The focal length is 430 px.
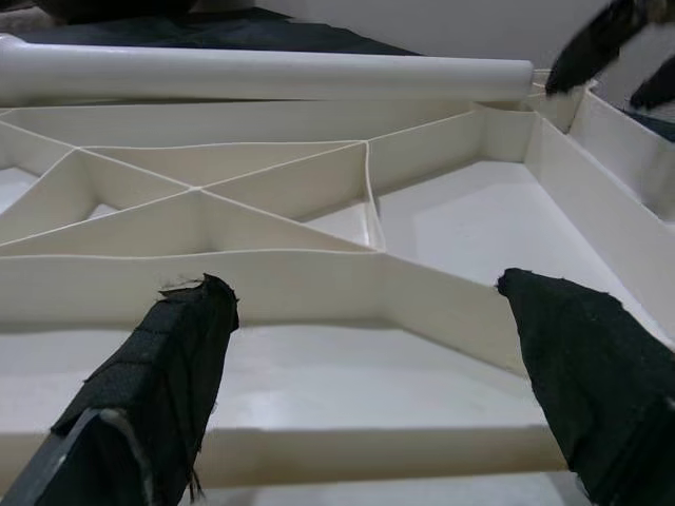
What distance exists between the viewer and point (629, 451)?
0.063 m

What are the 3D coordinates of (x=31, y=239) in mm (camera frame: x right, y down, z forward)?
(-119, -5, 169)

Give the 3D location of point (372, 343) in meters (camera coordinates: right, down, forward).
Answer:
(0.014, 0.035, 0.167)

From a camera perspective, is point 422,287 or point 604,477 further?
point 422,287

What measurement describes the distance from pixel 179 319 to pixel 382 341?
106 mm

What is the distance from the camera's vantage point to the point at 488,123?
12.11 inches

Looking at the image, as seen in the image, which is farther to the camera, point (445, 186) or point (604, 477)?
point (445, 186)

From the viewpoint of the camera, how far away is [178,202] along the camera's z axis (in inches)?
7.78

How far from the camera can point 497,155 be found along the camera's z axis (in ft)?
1.048

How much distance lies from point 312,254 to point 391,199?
0.403ft

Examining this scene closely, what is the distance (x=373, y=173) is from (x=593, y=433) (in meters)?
0.215

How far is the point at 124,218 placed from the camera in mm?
188

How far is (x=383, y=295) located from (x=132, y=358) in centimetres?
11.3

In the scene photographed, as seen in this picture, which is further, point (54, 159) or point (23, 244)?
point (54, 159)

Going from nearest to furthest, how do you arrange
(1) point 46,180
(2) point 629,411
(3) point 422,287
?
(2) point 629,411
(3) point 422,287
(1) point 46,180

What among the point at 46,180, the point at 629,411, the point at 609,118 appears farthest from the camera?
the point at 609,118

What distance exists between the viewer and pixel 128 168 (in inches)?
9.21

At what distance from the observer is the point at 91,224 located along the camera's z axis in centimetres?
18.1

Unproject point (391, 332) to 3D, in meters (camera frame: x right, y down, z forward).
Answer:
(0.022, 0.032, 0.172)

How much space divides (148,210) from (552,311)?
0.168 meters

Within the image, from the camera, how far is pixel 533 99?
1.012 ft

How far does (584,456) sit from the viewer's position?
0.235ft

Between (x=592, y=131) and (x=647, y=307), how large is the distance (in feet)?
0.552
